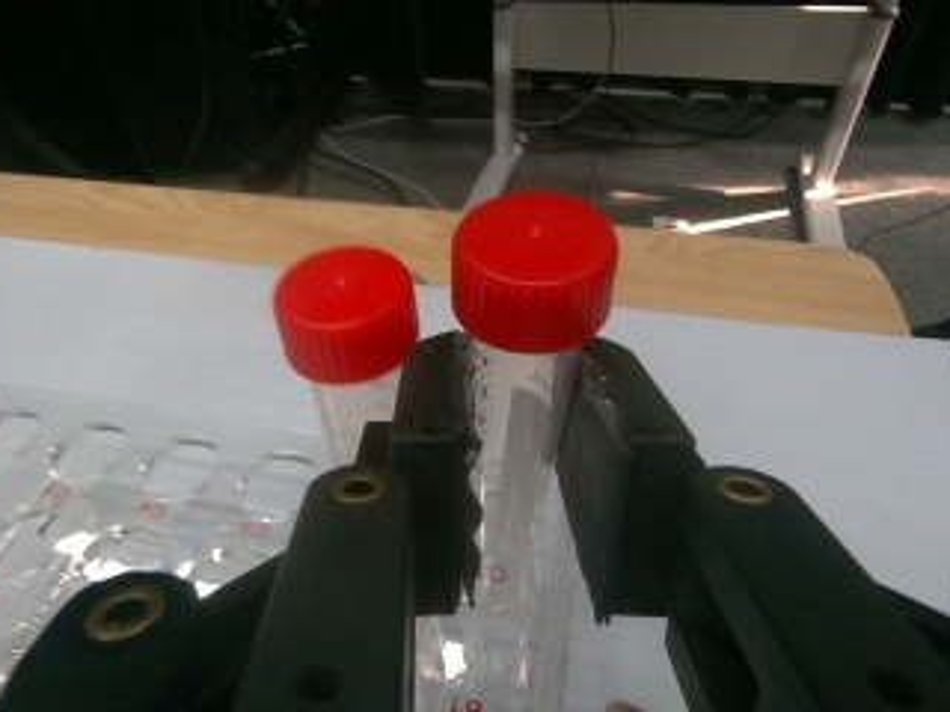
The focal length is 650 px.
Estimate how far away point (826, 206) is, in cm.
139.7
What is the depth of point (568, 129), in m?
1.801
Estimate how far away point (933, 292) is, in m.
1.221
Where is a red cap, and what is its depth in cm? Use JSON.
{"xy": [535, 241], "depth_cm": 6.9}
